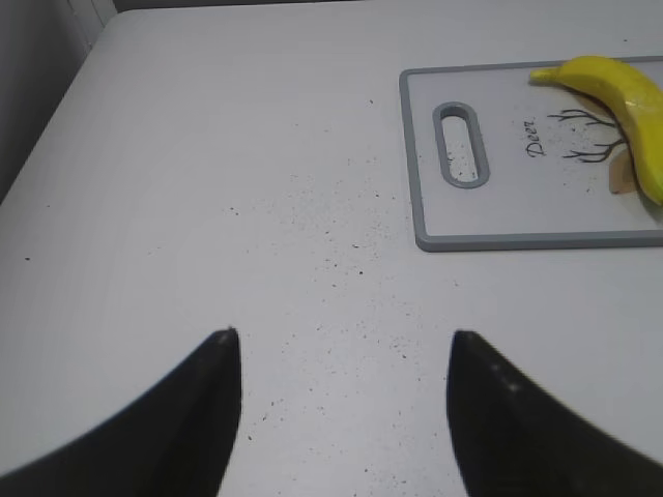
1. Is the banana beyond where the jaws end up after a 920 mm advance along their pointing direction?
no
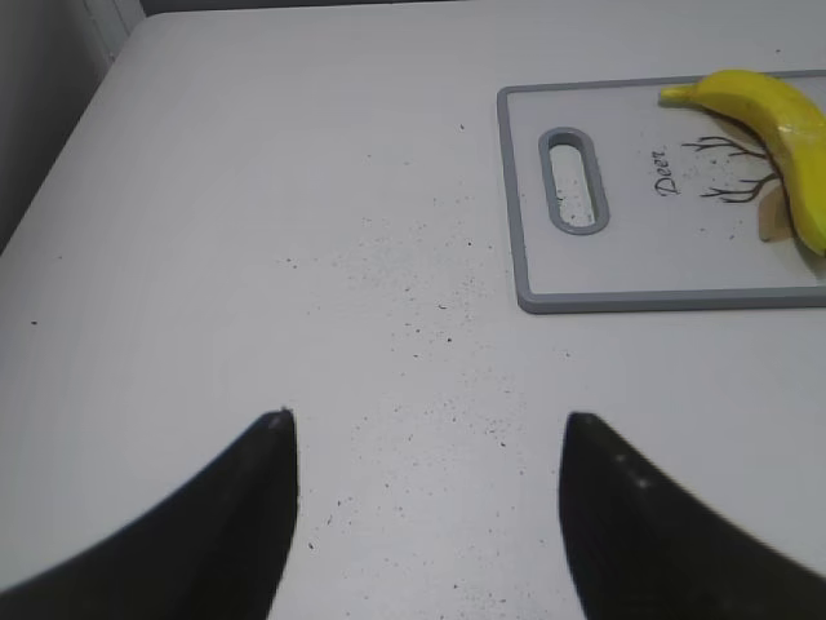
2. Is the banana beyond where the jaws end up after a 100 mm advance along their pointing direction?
yes
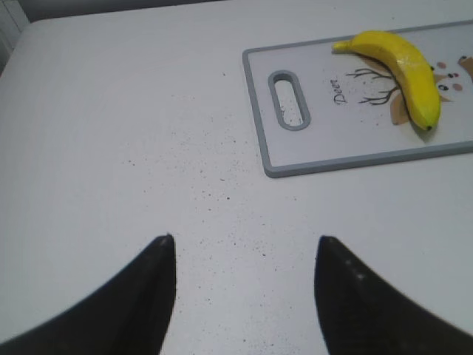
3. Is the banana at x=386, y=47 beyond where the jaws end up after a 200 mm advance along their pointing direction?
yes
